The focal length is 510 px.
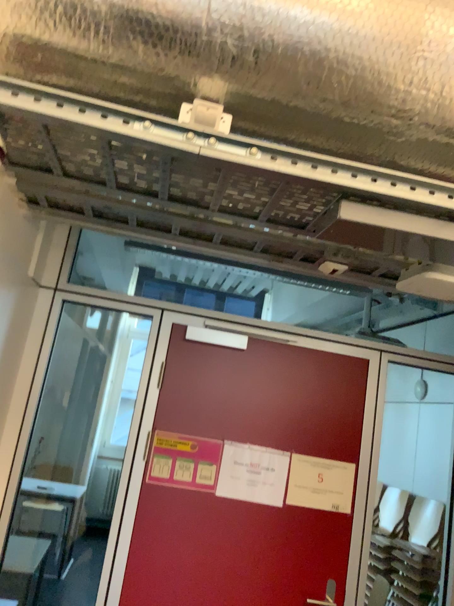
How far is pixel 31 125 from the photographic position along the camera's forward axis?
3.85 ft

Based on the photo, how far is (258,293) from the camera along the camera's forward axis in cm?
350

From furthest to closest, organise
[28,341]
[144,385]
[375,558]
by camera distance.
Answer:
[375,558]
[144,385]
[28,341]

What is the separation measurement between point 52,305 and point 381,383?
1.53 metres

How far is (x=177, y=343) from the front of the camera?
2.26 meters

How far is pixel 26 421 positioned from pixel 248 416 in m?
0.95

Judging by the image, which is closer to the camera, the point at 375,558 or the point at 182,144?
the point at 182,144

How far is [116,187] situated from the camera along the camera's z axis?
1.46 meters

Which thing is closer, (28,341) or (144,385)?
(28,341)

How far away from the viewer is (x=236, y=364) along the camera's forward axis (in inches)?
89.9

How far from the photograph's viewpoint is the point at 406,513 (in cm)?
439

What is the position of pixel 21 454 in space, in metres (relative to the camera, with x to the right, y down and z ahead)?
(-0.87, 0.67, 2.14)

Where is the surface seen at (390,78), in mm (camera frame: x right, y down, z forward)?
(384, -511, 1184)

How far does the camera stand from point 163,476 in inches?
84.5

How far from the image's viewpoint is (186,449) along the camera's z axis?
2176 mm

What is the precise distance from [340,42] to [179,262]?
241 cm

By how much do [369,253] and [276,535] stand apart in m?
1.32

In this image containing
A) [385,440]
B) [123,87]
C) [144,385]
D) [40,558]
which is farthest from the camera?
[385,440]

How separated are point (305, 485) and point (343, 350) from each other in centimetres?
63

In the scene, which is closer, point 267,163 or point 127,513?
point 267,163

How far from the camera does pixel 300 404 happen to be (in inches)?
90.1

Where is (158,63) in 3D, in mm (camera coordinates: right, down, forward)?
(-157, -540, 1175)

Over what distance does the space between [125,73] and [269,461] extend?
166 centimetres
